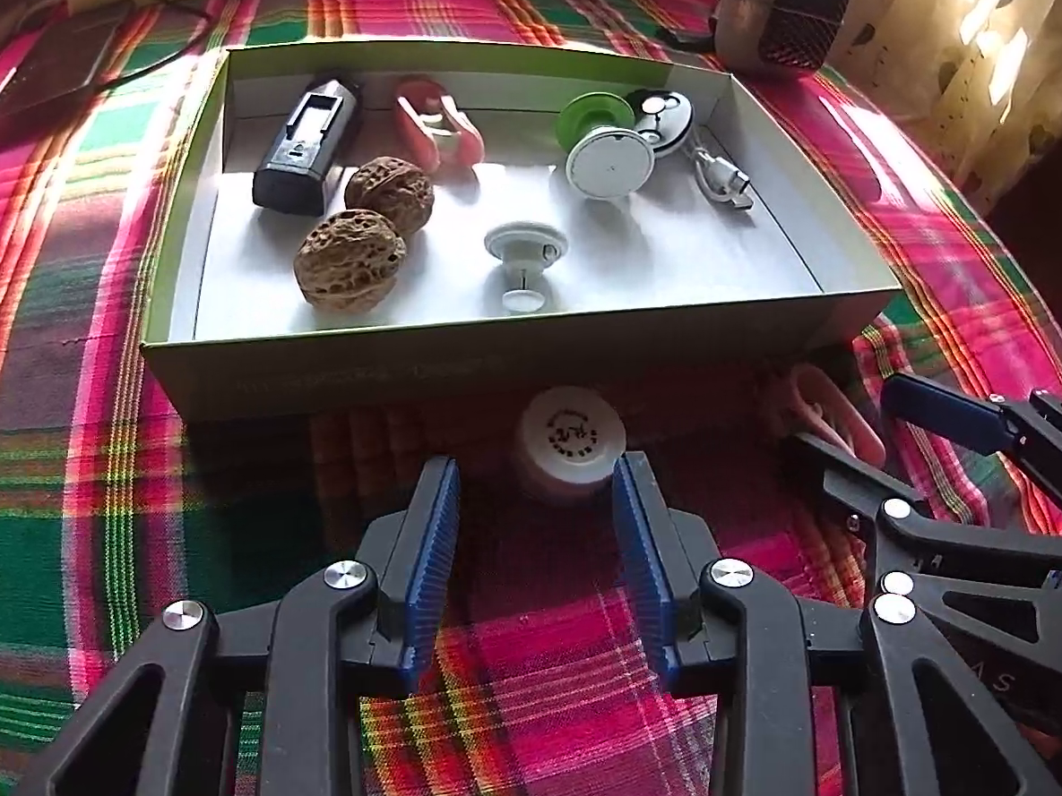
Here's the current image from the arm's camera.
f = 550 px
On screen, relative to the pink-and-white clip, is the white peg up or down?
Up
Reply with right or left: which side of the shallow cardboard box at (391,377) is the pink-and-white clip on in the image?
Right
Given the shallow cardboard box at (391,377), is the small white round cap at (569,440) left or right of it in the image?
Right
Based on the photo, is the small white round cap at (569,440) too wide to grip with fingers that open to 6 centimeters? (yes/no)
No
In the image, should the shallow cardboard box at (391,377) move up or down to reach the white peg?
Up
Relative to the white peg, is the small white round cap at (569,440) up or down in the image?
Down
Pick the white peg as your reference: is the pink-and-white clip to the left or to the right in the frame?
Right
